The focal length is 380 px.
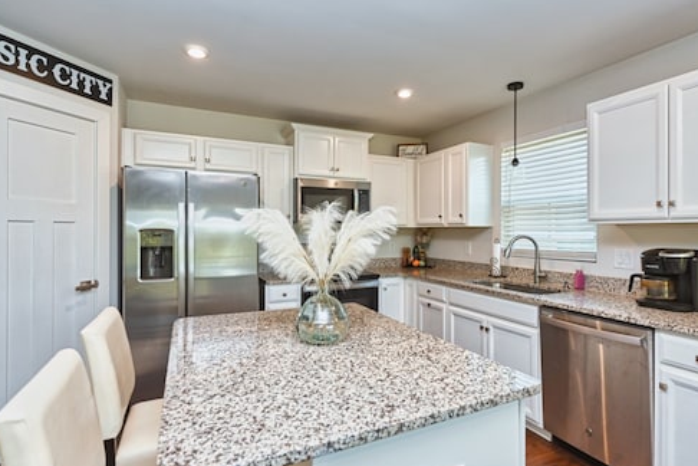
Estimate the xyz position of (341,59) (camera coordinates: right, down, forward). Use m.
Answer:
(-0.04, -1.15, 2.59)

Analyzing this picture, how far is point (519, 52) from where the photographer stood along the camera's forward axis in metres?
2.40

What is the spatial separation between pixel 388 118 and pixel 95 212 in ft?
8.66

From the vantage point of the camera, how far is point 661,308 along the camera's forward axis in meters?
1.88

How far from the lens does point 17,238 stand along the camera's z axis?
93.6 inches

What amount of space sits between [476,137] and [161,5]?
2.83m

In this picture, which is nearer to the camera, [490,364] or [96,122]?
[490,364]

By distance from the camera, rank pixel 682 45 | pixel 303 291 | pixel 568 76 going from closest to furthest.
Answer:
pixel 682 45 → pixel 568 76 → pixel 303 291

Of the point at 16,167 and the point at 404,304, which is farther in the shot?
the point at 404,304

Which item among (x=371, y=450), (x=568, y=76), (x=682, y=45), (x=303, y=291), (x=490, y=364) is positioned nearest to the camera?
(x=371, y=450)

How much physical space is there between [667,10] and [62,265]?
3790mm

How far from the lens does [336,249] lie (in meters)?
1.41

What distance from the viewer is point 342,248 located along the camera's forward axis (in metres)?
1.41

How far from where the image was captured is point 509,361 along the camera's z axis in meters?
2.52

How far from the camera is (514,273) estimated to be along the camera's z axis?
3.23 m

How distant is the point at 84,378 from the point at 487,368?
118cm

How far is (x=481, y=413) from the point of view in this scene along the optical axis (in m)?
0.97

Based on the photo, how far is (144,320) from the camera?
279 centimetres

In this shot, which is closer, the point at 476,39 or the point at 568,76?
the point at 476,39

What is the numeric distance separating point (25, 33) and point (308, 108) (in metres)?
1.92

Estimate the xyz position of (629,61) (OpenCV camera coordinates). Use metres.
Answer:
(1.85, -1.12, 2.42)

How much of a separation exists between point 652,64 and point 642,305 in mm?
1516

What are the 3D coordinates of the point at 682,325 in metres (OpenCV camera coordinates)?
(1.48, 0.41, 1.59)
